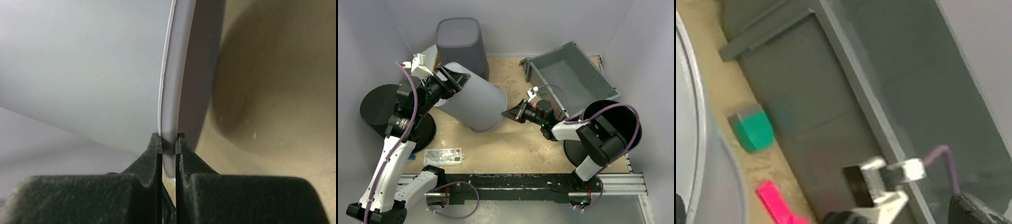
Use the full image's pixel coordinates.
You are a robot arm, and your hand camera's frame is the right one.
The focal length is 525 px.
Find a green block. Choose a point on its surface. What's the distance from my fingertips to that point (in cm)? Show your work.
Where the fingertips would meet: at (815, 205), depth: about 14.8 cm
Green block: at (754, 128), depth: about 61.9 cm
Forward = object depth - fingertip depth = 61.9 - 14.8 = 47.1 cm
Right of the fingertips: about -9.7 cm
Down from the fingertips: about -1.2 cm
Straight-line distance = sqrt(forward^2 + right^2 + down^2) = sqrt(47.1^2 + (-9.7)^2 + (-1.2)^2) = 48.1 cm
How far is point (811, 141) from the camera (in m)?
0.627
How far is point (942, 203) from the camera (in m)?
0.854
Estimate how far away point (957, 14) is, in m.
1.013
